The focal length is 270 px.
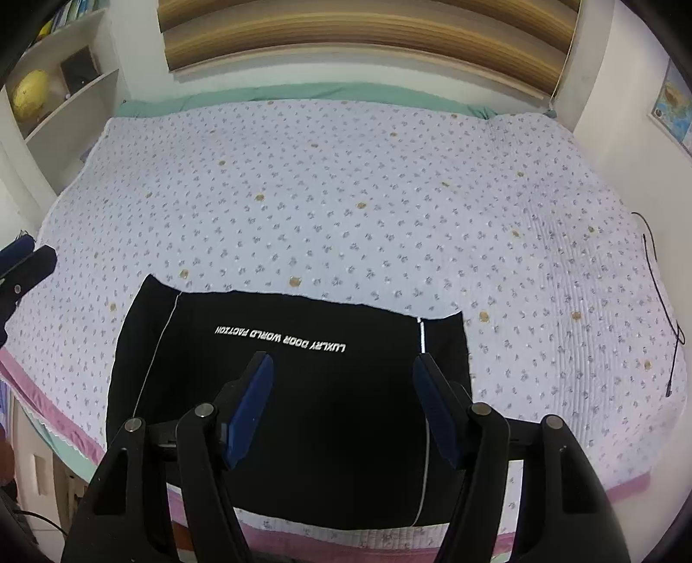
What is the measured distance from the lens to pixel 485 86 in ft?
1.63

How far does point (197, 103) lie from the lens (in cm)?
60.3

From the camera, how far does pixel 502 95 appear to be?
1.643 ft

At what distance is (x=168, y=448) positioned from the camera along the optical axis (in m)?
0.06
